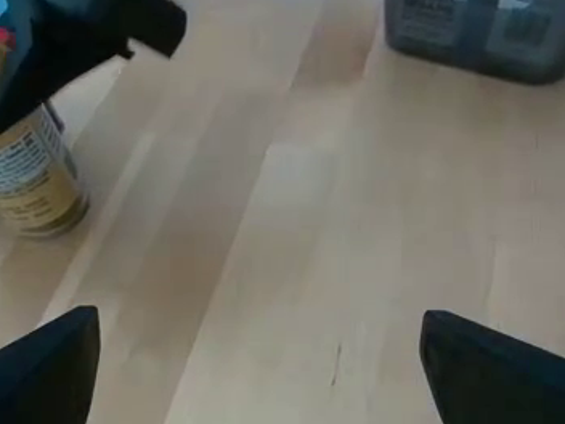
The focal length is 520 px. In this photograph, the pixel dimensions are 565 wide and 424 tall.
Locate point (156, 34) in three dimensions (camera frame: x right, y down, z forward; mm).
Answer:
(-51, -71, 206)

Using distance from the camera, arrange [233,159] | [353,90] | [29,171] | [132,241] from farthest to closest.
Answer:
[353,90], [233,159], [132,241], [29,171]

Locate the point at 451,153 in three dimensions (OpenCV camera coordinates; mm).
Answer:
(102, -35, 342)

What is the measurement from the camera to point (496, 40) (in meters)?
0.362

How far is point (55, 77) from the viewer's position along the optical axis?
0.773 feet

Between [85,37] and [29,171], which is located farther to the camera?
[29,171]

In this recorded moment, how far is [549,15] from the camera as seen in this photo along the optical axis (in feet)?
1.107

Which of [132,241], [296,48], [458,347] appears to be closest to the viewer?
[458,347]

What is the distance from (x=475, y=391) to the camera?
0.299 ft

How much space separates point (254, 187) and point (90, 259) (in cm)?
11.2

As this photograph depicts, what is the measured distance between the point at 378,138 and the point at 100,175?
187 mm

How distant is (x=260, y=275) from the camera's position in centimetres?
29.5

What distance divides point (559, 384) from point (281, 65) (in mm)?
356

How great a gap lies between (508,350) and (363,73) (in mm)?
328

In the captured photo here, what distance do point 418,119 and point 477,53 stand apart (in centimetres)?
6.1

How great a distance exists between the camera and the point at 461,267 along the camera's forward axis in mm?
293

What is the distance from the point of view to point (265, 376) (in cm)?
26.0

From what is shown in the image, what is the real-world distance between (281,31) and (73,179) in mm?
213

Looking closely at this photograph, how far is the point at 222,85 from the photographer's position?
395 millimetres

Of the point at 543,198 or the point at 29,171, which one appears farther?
the point at 543,198

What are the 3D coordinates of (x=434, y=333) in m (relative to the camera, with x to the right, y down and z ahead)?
(0.029, 0.024, 0.105)

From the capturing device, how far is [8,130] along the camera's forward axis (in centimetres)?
25.1

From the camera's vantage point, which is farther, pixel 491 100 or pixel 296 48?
pixel 296 48
